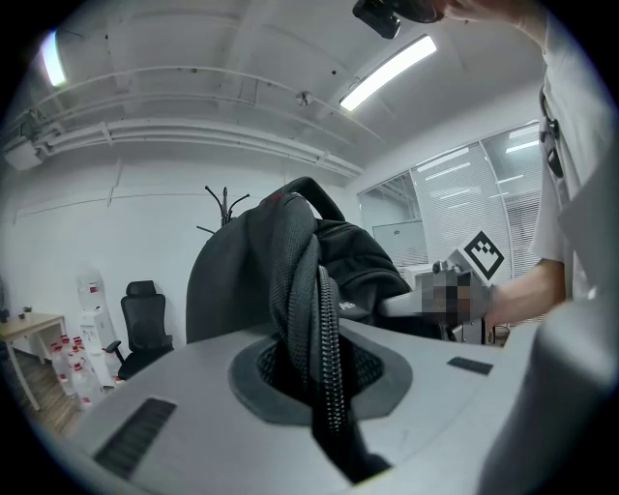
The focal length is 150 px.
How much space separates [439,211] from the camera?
156.9 cm

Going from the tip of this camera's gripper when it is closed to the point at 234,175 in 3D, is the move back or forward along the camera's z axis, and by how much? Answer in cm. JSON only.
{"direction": "forward", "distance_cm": 167.7}

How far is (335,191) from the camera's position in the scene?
2.80 m

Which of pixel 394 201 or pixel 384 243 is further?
pixel 384 243

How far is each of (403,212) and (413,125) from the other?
1454 millimetres

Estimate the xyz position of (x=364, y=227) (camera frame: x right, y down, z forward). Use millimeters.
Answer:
(1009, -344, 2711)

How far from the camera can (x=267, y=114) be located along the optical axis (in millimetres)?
1861

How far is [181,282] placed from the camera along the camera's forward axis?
4.200 feet

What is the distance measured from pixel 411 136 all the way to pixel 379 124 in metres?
0.71

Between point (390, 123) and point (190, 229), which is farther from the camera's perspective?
point (390, 123)

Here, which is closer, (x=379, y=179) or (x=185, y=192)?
(x=185, y=192)

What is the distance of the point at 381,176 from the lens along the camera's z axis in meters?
2.24

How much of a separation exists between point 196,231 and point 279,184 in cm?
135.0

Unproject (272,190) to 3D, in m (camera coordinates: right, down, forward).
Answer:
(-0.593, -0.820, 2.071)

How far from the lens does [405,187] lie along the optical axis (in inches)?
77.44

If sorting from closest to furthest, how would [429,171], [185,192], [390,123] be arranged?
[185,192], [429,171], [390,123]

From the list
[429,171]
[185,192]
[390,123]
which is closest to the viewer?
[185,192]

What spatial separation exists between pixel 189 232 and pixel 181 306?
2.802 feet

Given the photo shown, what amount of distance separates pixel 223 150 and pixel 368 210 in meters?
2.62

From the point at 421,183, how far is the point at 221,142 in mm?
2712

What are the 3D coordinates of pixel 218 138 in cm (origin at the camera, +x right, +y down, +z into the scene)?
(-111.4, -127.3, 132.8)

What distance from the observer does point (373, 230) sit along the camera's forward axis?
2659mm

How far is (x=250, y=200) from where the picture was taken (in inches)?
73.64

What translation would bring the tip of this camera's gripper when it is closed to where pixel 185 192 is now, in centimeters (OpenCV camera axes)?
(-156.0, -70.0, 129.2)

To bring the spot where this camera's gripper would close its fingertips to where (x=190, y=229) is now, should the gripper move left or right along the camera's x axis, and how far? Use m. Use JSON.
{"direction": "left", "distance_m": 1.428}

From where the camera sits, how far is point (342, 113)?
4.778ft

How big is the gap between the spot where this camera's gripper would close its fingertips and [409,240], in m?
2.56
